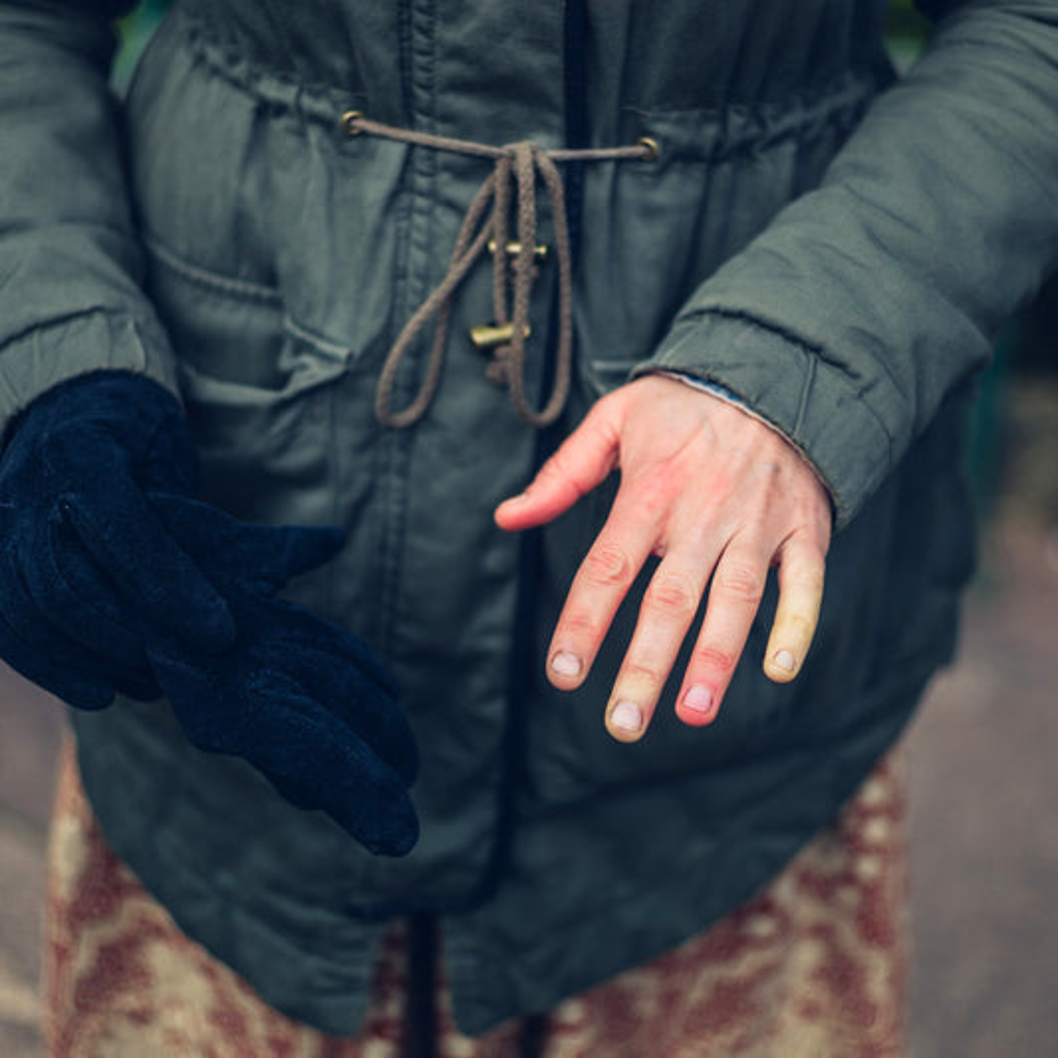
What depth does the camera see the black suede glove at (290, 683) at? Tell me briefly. Roughly 0.834 m.
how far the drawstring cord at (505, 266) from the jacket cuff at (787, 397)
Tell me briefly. The distance is about 0.156 m.
